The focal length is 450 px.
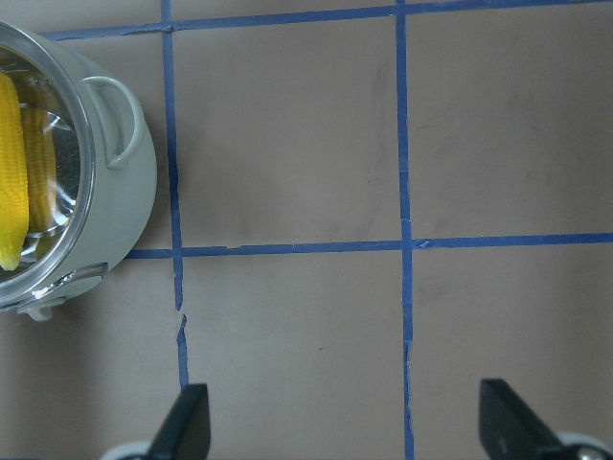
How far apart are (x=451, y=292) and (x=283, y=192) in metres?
0.20

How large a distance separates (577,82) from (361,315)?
0.32 metres

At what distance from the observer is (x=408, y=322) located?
465 mm

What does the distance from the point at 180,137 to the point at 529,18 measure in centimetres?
37.1

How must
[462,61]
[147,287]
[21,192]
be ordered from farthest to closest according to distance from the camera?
[147,287]
[462,61]
[21,192]

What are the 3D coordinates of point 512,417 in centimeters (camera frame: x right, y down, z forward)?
(5.6, 5.1, 12.1)

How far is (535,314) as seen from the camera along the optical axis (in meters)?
0.46

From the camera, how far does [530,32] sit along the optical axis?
43.8 cm

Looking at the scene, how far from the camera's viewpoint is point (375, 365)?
47.1 cm

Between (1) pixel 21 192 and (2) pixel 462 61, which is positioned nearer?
(1) pixel 21 192

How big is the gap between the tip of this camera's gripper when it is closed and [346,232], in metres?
0.31

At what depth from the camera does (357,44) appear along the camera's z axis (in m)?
0.45

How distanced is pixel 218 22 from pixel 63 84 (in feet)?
0.61

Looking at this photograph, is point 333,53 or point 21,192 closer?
point 21,192

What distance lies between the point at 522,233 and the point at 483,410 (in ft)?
1.16

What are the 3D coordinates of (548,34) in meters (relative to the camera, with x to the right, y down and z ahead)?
(0.237, -0.194, 0.437)

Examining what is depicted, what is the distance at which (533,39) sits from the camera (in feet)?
1.44

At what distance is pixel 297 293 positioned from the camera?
0.47 m

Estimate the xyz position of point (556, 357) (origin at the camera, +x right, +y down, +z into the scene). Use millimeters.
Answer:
(255, 130, 456)

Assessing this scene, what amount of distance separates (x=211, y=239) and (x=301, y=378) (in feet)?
0.58

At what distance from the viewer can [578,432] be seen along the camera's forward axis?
46.0cm

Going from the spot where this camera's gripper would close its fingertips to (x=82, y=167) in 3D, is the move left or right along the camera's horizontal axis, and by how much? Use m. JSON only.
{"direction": "left", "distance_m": 0.184}

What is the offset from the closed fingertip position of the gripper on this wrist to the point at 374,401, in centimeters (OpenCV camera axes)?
(5.9, 12.2, 31.3)

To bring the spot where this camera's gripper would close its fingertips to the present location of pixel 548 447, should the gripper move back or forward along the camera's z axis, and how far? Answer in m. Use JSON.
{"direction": "back", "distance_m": 0.052}

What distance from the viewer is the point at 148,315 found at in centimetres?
48.5

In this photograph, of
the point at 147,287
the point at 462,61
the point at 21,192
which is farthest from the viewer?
the point at 147,287

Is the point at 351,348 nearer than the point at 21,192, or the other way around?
the point at 21,192
